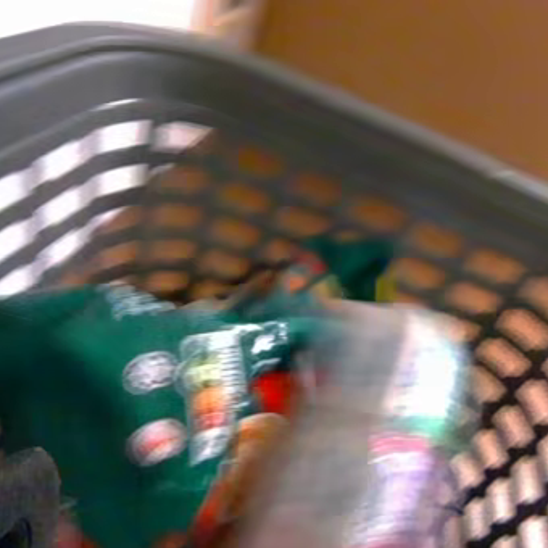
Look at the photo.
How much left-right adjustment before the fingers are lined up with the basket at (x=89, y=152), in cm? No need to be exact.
12 to the left

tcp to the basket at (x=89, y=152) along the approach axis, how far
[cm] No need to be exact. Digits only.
17

